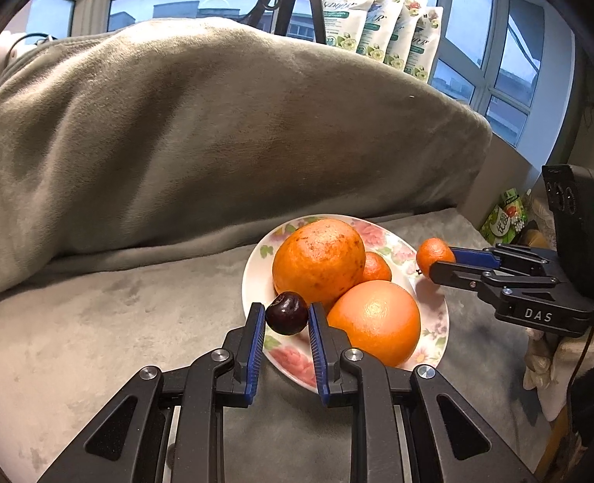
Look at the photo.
[request] Quick one: depth of the cherry near <286, 313>?
[reply] 12.0 cm
[request] Quick one: depth of pixel <323, 181>?
[reply] 24.1 cm
[request] Quick one: depth of pixel <136, 116>?
[reply] 11.7 cm
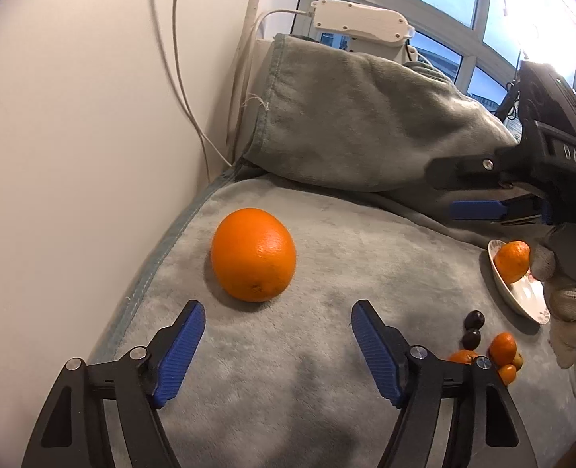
[request] Quick one: depth of the large orange near <253, 255>?
[reply] 15.6 cm
[request] Quick one: depth of pixel <361, 393>?
[reply] 13.8 cm
[request] Quick one: depth of the grey blanket near <323, 373>?
[reply] 14.7 cm
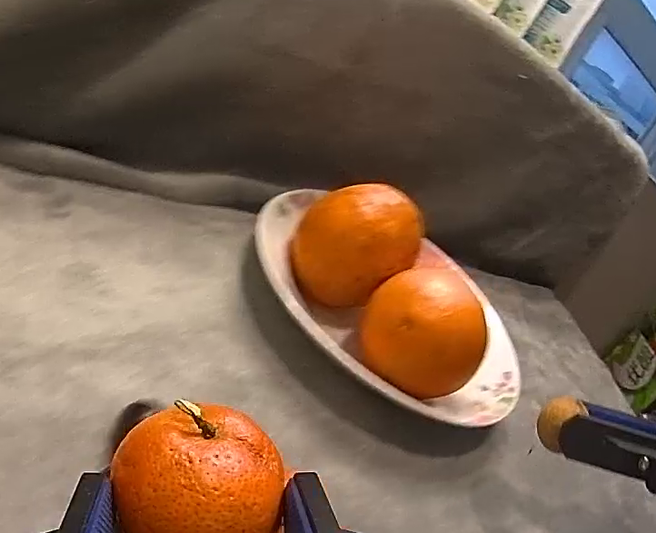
[request] Quick one: depth of the stemmed mandarin near <196, 488>?
[reply] 10.2 cm
[request] Quick one: depth of pixel <372, 447>?
[reply] 25.2 cm
[request] Quick one: depth of pixel <88, 98>?
[reply] 27.3 cm
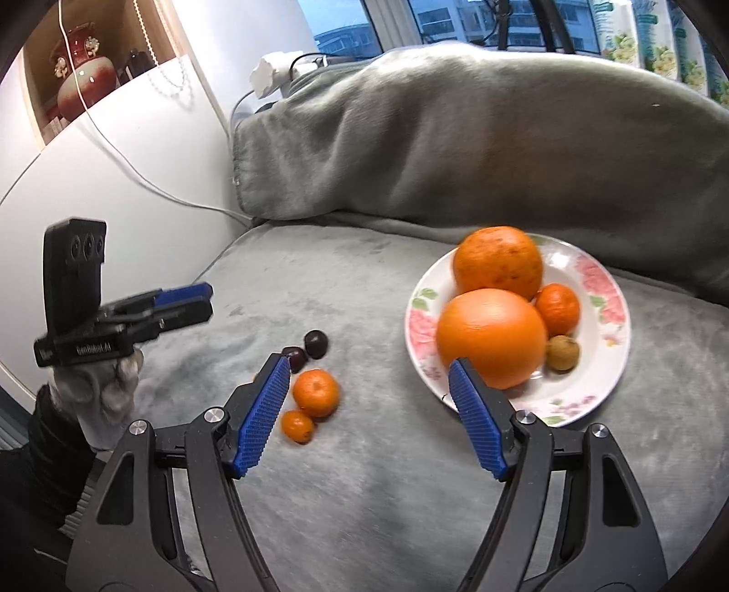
[request] Quick one: depth of the flowered plate near <603, 345>?
[reply] 14.5 cm
[request] Quick one: depth of pixel <345, 239>?
[reply] 36.8 cm
[request] Quick one: depth of pixel <509, 118>?
[reply] 17.4 cm
